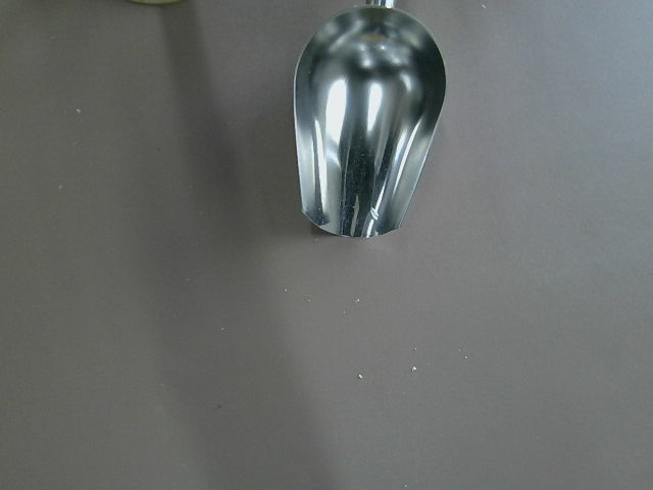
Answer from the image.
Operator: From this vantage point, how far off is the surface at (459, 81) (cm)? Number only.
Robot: 33.7
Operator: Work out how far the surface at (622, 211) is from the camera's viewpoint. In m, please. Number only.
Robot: 0.336
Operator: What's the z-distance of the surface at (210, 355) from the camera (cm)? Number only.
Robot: 34.7
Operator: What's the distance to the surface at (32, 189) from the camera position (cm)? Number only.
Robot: 34.8
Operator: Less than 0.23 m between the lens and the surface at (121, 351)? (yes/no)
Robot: no
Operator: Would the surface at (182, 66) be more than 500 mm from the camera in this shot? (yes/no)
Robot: no
